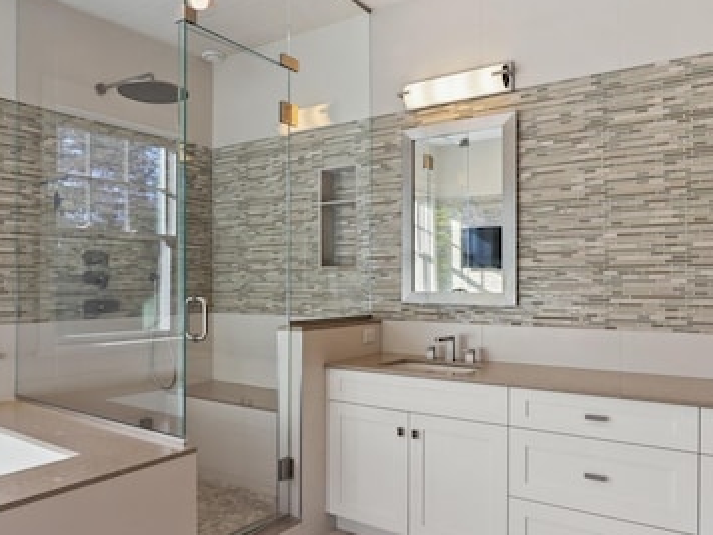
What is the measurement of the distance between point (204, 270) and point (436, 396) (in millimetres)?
1169

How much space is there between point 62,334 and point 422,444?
176 centimetres

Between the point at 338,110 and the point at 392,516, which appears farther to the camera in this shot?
the point at 338,110

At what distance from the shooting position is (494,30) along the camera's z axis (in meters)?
3.08

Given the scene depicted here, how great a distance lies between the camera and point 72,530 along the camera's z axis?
5.56 ft

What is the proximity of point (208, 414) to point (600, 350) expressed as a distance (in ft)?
5.89

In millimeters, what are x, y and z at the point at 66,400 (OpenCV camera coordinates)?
(-1376, 632, 2615)

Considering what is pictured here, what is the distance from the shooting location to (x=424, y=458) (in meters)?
2.63

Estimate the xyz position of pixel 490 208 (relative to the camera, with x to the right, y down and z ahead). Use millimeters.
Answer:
(637, -290, 3063)

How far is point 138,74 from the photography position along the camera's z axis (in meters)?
2.51

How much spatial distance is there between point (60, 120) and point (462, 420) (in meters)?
2.32

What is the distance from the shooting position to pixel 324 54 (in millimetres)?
3228

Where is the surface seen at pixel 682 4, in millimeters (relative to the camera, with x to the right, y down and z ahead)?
(1311, -1081, 2688)

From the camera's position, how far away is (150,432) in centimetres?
228

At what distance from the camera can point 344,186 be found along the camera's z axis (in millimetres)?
3313

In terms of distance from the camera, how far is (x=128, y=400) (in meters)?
2.44

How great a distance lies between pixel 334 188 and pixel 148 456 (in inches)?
70.3

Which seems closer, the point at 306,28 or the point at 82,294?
the point at 82,294

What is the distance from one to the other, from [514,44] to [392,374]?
1.70 metres

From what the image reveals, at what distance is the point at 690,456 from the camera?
7.16ft
